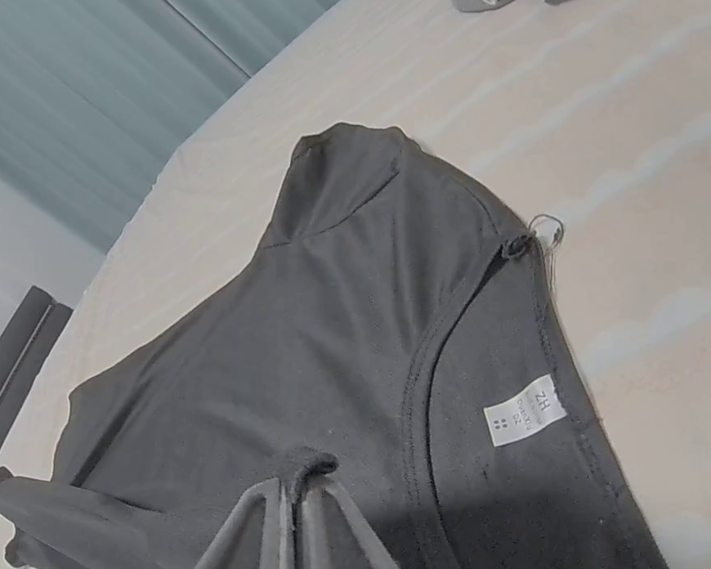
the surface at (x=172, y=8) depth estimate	136 centimeters
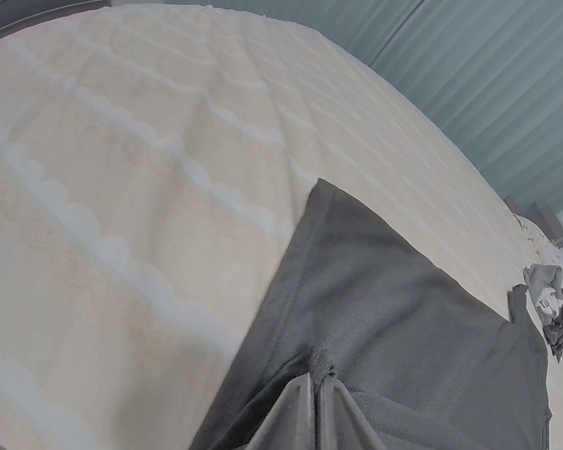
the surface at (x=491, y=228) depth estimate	47 centimeters
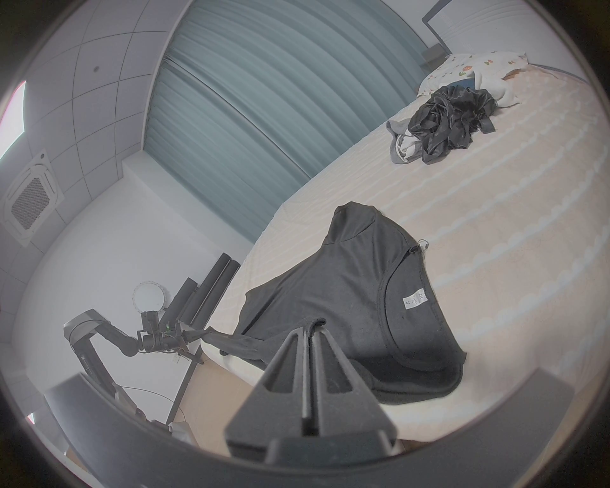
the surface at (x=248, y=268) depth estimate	98 centimeters
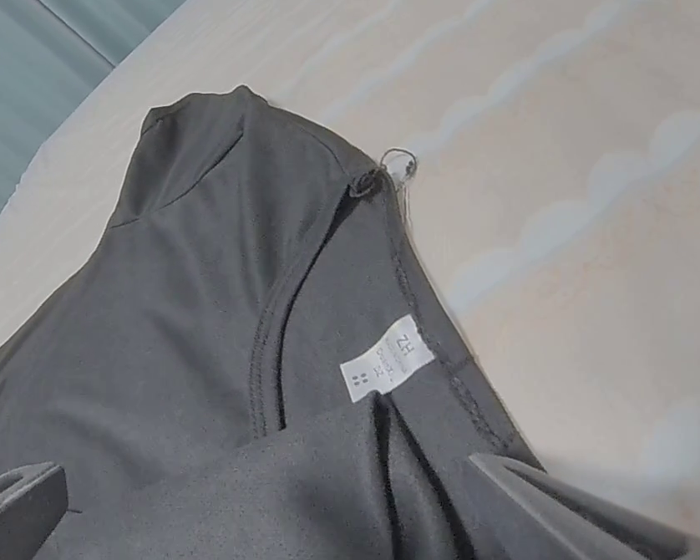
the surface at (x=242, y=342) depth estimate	19 centimeters
